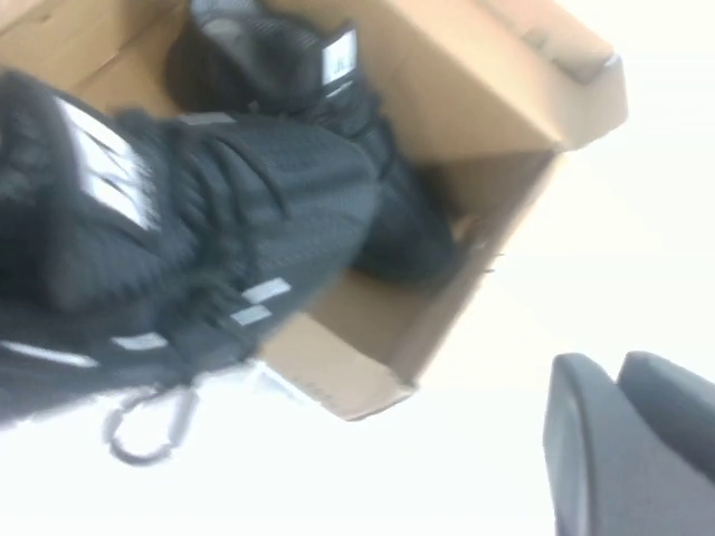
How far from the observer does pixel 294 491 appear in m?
0.455

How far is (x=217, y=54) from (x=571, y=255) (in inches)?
13.49

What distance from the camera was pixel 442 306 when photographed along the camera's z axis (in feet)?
1.446

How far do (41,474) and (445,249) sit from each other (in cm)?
30.9

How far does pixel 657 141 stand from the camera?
2.207 feet

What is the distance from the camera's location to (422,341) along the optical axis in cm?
41.8

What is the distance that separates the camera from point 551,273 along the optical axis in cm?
58.2

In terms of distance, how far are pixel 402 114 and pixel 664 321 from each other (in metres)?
0.298

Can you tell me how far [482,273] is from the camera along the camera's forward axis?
403 millimetres

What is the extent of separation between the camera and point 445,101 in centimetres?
48.8

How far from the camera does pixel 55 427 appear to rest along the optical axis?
42.5 cm

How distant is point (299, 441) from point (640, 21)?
1.514ft

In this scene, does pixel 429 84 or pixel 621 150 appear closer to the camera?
pixel 429 84

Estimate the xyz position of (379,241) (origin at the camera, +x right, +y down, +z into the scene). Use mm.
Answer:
(23, -24, 489)

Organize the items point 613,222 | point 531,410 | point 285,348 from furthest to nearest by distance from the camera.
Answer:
1. point 613,222
2. point 531,410
3. point 285,348

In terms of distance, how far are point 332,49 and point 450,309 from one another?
18.2 centimetres

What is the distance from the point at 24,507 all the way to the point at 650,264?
53.6 cm

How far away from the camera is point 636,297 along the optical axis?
598mm

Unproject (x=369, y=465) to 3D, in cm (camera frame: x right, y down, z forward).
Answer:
(1.5, 13.5, 47.7)

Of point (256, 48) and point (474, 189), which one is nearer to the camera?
point (256, 48)

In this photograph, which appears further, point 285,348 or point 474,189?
point 474,189

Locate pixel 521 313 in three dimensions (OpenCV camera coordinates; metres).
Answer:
(0.144, 0.032, 0.559)

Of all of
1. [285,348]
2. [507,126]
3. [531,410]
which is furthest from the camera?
[531,410]
